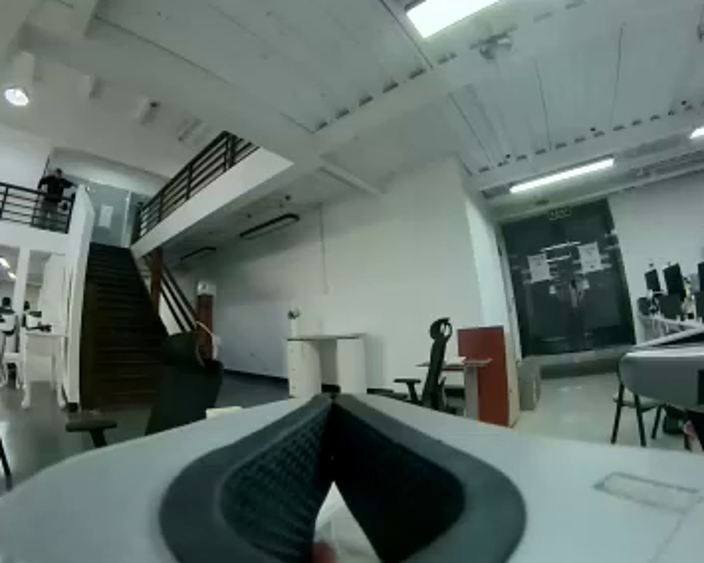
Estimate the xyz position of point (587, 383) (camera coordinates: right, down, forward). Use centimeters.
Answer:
(312.0, 139.6, 340.8)

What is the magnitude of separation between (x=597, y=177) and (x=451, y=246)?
2.811 metres

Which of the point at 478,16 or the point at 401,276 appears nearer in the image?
the point at 478,16

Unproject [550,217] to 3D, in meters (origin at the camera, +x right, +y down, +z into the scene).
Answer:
(3.295, -0.999, 4.459)

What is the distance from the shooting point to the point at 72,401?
2.144 m

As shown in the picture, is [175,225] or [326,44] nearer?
[326,44]

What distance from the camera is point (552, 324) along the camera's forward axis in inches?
174.00

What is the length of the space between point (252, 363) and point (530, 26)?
5125 mm

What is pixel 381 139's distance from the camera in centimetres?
279.7

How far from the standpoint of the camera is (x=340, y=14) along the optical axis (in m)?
1.387

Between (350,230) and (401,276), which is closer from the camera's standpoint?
(401,276)

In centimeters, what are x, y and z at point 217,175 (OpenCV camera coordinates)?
(-176.7, -138.7, 353.2)

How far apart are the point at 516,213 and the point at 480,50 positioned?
3687mm

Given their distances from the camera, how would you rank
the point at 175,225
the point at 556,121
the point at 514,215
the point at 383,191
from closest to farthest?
the point at 556,121, the point at 383,191, the point at 175,225, the point at 514,215

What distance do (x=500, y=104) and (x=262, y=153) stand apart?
2.407 meters

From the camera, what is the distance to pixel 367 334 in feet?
11.564

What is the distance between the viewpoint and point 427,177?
3275mm

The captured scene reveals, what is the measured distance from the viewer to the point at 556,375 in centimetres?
414.2

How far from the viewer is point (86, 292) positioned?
2421 mm

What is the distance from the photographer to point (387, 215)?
3.523 metres

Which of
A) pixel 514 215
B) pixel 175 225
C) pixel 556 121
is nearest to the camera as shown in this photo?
pixel 556 121

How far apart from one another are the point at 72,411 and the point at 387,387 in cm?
330.8

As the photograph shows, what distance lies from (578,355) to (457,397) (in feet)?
10.048
